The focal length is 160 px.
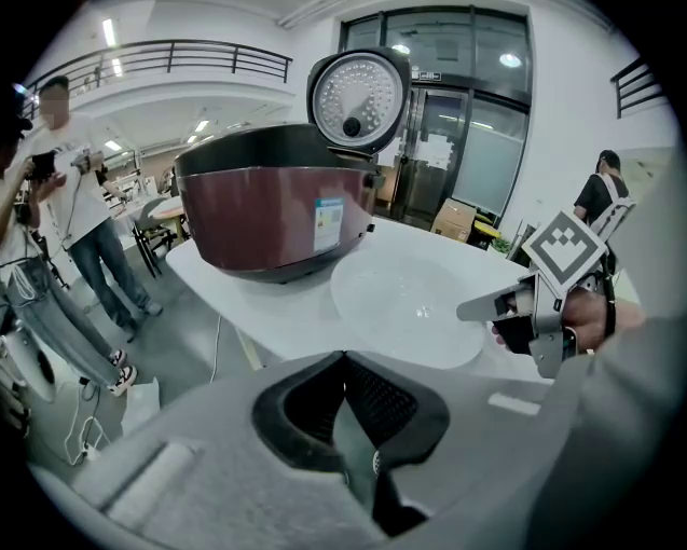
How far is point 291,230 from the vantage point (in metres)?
0.162

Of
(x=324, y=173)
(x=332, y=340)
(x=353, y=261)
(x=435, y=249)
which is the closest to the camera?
(x=324, y=173)

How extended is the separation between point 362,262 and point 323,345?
14.6cm

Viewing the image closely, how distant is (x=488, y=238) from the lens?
174.1cm

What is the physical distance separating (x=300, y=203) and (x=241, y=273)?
0.107m

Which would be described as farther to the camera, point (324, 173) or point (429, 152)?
point (429, 152)

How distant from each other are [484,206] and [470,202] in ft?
0.793

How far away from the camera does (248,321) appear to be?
197mm

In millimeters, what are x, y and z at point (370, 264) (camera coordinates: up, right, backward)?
(17, 46, -273)

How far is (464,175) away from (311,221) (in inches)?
121.67

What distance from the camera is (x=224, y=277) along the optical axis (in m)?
0.259

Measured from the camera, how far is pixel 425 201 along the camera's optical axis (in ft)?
8.475

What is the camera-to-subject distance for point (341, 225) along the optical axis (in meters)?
0.208

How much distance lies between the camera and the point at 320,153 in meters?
0.134

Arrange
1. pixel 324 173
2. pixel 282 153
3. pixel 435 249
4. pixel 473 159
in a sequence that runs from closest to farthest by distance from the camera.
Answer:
1. pixel 282 153
2. pixel 324 173
3. pixel 435 249
4. pixel 473 159

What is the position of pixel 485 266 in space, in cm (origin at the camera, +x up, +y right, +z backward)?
(2.4, 43.0, -40.3)

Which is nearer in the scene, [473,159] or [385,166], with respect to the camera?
[473,159]

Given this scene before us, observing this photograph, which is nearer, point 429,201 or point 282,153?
point 282,153

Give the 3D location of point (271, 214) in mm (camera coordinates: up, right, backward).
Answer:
(58, -69, -142)

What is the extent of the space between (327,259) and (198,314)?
1385mm

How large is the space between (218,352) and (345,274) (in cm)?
112.5

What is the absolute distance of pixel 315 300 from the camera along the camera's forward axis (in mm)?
240

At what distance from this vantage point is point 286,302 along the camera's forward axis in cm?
23.0
